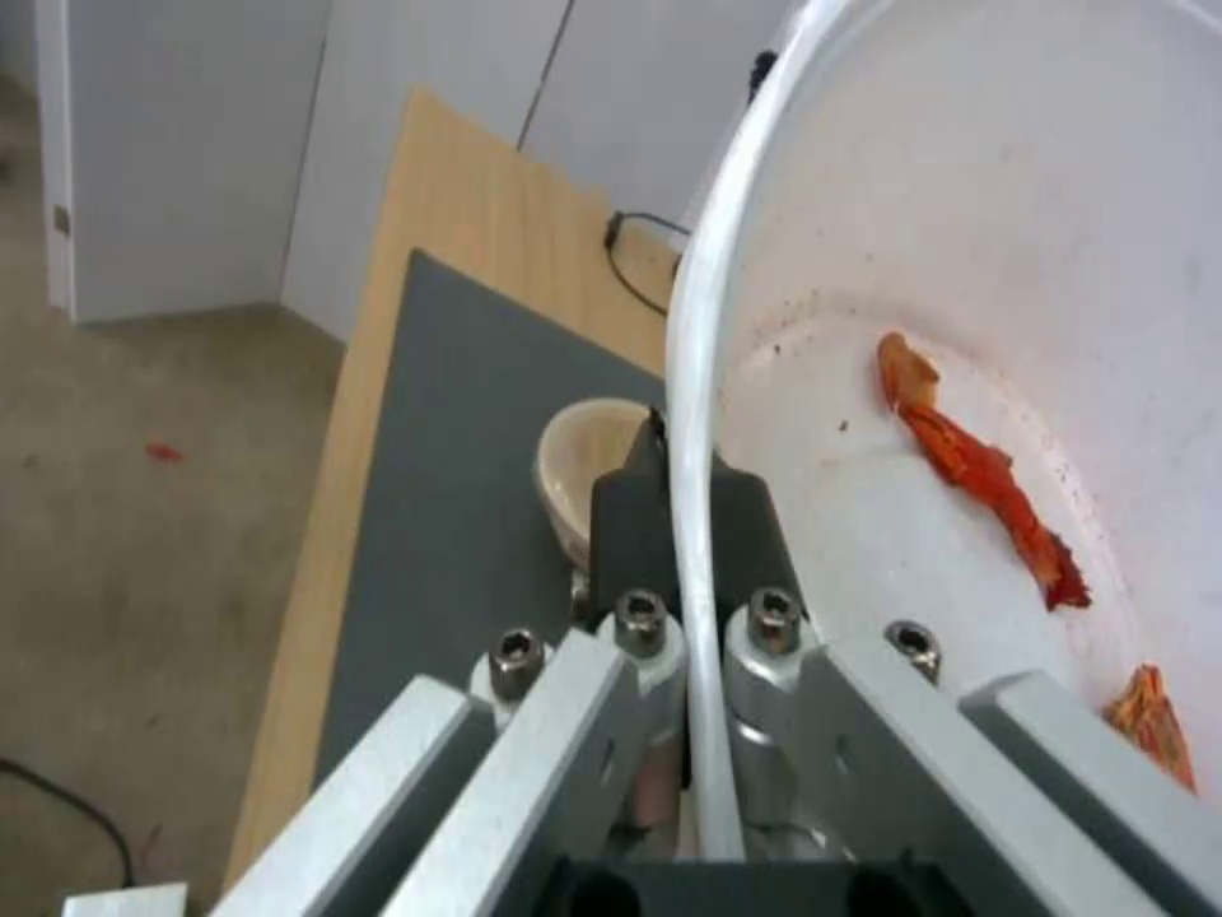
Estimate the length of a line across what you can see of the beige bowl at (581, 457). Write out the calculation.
Physical size ≈ 12.7 cm
Edges: (554, 529), (604, 399)
Size in pixels = sqrt((604 - 554)^2 + (529 - 399)^2) = 139 px
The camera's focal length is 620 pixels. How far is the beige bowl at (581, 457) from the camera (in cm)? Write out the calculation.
Distance from the camera = focal length * physical size / size in pixels = 620 * 12.7 / 139 = 56.6 cm
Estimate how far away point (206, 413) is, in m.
1.270
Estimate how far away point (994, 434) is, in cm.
20.9
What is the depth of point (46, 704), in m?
0.920
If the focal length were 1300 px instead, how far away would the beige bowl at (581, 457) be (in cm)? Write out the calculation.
Distance from the camera = focal length * physical size / size in pixels = 1300 * 12.7 / 139 = 118.8 cm
